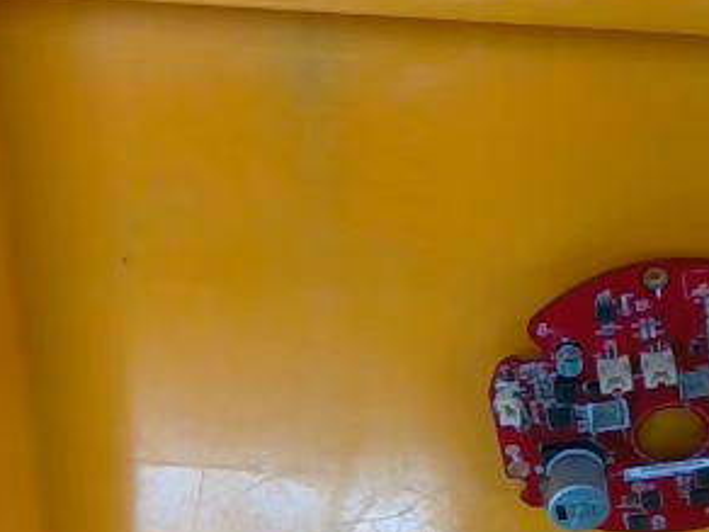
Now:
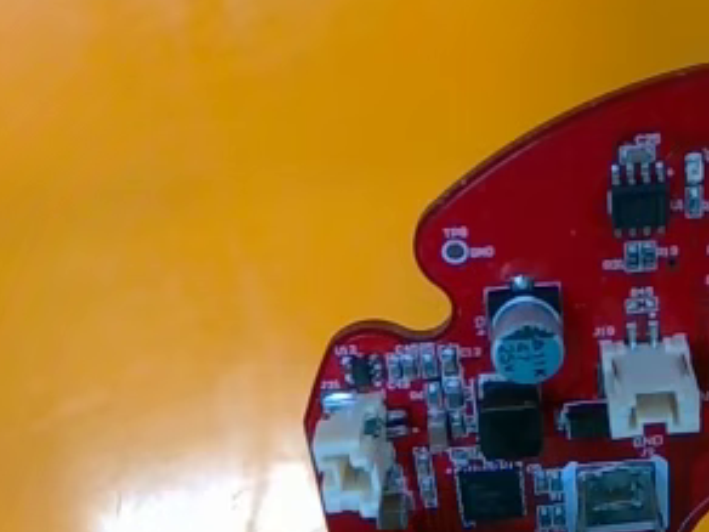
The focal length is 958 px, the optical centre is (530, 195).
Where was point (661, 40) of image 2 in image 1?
out of view
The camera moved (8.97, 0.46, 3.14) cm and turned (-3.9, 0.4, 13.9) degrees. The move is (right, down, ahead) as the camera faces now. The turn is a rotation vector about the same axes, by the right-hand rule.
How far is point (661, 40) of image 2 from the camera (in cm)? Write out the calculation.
In image 1: out of view, so can't triangulate
Depth by eye: about 21.7 cm
